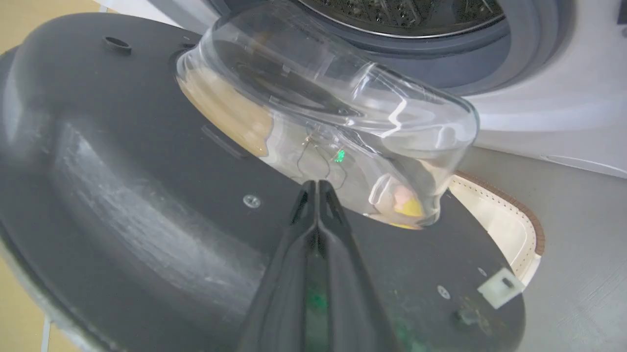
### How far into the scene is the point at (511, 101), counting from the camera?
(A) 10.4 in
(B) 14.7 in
A

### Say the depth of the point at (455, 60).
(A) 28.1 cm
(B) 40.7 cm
A

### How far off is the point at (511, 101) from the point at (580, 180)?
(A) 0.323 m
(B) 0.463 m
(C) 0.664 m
A

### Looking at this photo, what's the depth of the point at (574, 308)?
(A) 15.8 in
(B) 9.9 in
A

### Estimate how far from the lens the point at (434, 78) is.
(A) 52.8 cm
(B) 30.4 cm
B

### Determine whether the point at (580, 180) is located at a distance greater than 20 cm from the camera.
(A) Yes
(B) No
A

